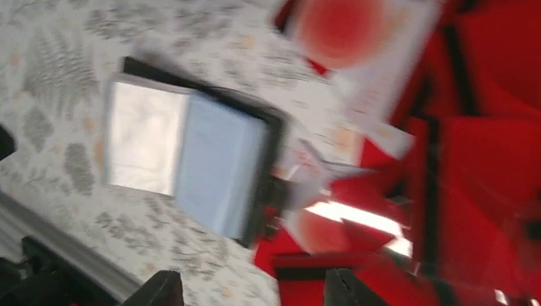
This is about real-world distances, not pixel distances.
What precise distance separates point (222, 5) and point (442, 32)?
0.142 metres

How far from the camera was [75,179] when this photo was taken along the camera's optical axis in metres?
0.410

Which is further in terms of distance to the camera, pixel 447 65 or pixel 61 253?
pixel 61 253

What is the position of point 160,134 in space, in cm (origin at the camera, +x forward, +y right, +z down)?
(28.9, -8.6, -1.4)

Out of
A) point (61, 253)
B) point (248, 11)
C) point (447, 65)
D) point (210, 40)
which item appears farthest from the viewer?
point (61, 253)

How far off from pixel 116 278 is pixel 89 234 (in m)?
0.060

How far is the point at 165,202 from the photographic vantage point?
0.334 meters

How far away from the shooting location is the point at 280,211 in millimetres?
264

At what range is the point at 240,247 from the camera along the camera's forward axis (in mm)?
295

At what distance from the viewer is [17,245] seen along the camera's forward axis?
0.532 meters

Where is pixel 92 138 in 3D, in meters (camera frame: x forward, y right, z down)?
(0.375, -0.182, -0.015)

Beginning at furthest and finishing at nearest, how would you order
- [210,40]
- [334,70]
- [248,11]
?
[210,40]
[248,11]
[334,70]

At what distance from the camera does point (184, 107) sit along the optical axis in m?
0.278

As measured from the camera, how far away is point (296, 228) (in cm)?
25.9

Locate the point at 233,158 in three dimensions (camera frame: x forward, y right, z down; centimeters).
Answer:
(26.0, -2.6, 0.4)

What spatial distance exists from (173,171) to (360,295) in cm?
24.2

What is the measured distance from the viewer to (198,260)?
326mm

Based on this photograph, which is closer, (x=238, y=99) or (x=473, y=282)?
(x=473, y=282)

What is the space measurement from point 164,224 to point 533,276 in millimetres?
273

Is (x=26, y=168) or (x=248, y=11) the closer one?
(x=248, y=11)

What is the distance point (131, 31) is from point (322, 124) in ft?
0.615

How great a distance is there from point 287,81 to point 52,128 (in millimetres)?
313

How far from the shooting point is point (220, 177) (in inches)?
10.65
